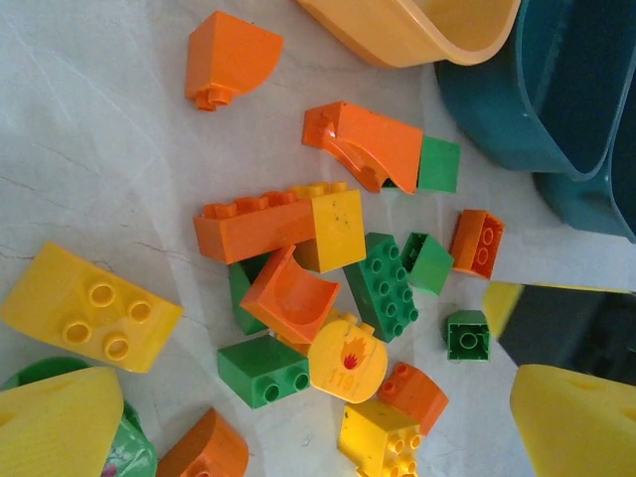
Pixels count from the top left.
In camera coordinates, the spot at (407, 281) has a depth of two hundred eighty millimetres.
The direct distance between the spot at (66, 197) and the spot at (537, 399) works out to one hundred seventy-two millimetres.
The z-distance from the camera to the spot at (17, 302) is one hundred forty-two millimetres.
